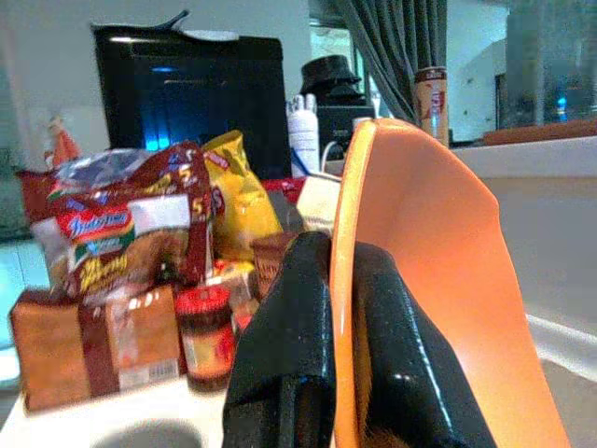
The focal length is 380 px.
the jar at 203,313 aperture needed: 0.056 metres
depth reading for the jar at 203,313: 0.417 metres
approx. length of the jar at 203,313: 0.116 metres
